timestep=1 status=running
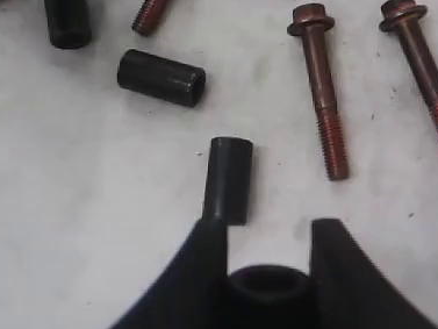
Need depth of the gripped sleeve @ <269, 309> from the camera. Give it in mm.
104 mm
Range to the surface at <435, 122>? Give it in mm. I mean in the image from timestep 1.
221 mm
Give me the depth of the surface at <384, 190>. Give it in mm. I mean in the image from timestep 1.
226 mm
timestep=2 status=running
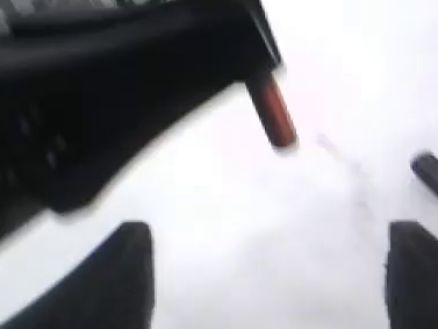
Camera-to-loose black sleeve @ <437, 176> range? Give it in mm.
342 mm
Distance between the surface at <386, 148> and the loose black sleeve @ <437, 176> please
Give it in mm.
59 mm
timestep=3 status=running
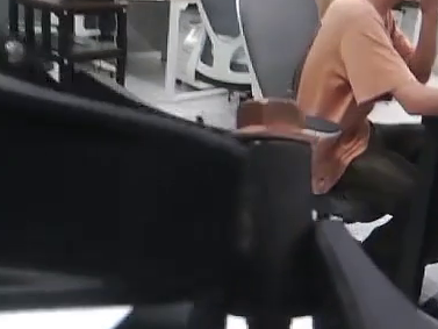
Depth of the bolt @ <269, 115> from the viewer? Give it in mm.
117 mm
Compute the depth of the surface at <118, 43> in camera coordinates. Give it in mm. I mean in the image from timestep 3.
2281 mm
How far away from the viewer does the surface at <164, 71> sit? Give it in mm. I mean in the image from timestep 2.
151 mm
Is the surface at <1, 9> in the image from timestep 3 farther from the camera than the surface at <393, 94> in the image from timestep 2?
yep
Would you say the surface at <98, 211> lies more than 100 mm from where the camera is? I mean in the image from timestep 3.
nope
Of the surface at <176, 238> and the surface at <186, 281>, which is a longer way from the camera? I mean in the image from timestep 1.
the surface at <176, 238>
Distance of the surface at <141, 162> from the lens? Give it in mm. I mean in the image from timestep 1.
251 mm
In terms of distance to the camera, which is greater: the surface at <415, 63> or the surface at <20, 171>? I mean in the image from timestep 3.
the surface at <415, 63>
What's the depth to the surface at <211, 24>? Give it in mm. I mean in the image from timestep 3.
2804 mm
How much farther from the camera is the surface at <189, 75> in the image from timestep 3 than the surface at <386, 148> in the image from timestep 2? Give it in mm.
2670 mm
